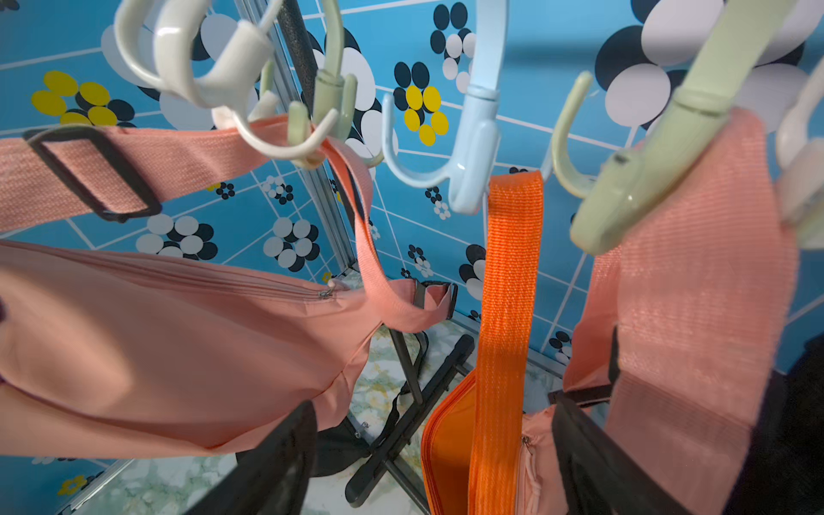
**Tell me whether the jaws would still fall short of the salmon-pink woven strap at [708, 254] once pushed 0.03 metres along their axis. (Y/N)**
N

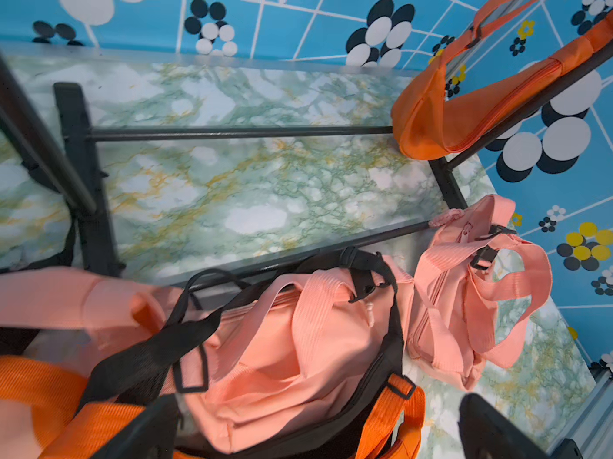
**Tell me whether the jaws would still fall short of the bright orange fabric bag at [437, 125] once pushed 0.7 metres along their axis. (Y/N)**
N

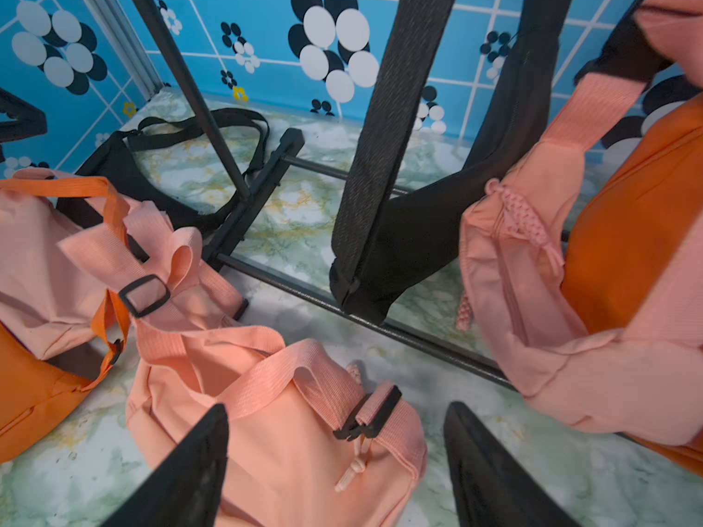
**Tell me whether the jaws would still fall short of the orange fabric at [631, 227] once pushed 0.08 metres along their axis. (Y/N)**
Y

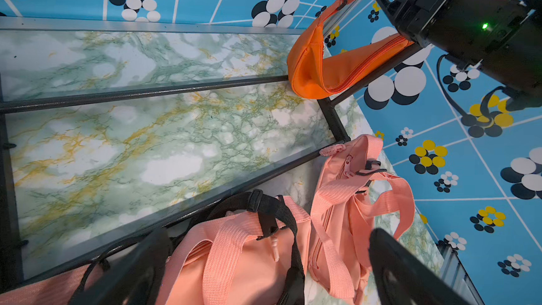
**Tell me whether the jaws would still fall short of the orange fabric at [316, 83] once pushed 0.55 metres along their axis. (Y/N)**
N

